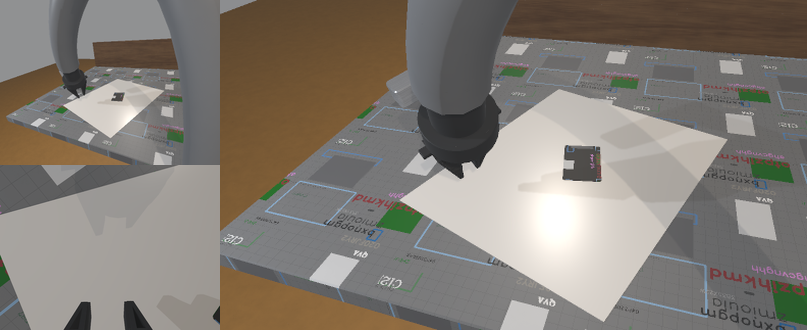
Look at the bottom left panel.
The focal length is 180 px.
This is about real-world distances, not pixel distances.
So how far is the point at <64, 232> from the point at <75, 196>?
3.1 cm
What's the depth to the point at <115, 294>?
15.9 cm
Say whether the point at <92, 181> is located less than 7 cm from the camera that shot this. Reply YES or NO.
NO
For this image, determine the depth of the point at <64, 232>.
14.6 cm
